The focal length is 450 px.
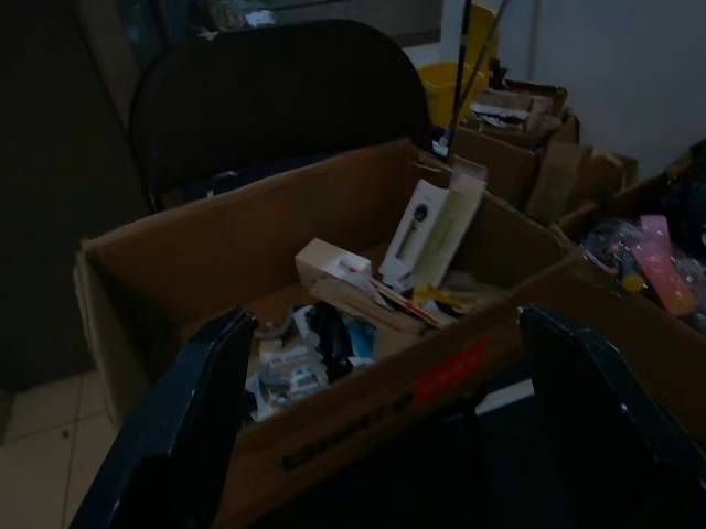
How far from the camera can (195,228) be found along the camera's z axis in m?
0.542

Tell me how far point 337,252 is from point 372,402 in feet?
0.844

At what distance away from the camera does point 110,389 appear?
349mm

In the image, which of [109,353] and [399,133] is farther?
[399,133]

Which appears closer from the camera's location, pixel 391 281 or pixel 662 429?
pixel 662 429

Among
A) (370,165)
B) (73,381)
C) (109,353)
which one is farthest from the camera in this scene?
(73,381)

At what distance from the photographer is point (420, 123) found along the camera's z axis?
0.654m

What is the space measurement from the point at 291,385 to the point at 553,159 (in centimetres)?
91.6

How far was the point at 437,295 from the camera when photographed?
0.548 meters

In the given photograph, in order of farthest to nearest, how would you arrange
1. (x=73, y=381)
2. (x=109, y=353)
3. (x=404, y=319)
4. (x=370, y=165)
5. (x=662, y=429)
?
(x=73, y=381)
(x=370, y=165)
(x=404, y=319)
(x=109, y=353)
(x=662, y=429)

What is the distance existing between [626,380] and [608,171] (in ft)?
3.783

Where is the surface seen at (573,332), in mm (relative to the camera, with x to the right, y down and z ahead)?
(43, 14, 89)

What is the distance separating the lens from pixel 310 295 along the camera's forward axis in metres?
0.654

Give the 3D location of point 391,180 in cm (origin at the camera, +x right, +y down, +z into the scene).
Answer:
(5.1, -12.1, 66.2)

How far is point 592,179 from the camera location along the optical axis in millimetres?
1067

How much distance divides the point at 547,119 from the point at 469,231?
76.4cm

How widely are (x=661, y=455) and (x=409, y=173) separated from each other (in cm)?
60.6

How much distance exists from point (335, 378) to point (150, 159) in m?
0.363

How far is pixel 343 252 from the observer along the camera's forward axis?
0.607m

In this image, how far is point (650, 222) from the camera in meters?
0.794

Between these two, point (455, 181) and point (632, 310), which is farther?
point (632, 310)

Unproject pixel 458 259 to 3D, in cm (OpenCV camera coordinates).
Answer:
(14.0, -0.5, 61.9)

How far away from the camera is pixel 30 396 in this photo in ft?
3.319
